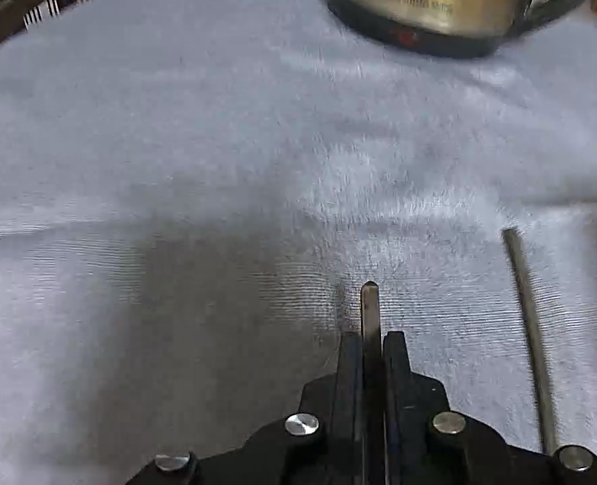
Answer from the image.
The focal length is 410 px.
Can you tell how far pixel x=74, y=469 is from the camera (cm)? Approx. 12.3 centimetres.
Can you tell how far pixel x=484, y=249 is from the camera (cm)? Approx. 18.3 centimetres.
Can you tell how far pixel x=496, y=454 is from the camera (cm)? Approx. 6.5 centimetres.
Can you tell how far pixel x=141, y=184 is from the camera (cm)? Approx. 19.3 centimetres.
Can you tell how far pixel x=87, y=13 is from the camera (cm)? Approx. 29.4 centimetres.
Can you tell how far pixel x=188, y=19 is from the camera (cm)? Approx. 28.3 centimetres.
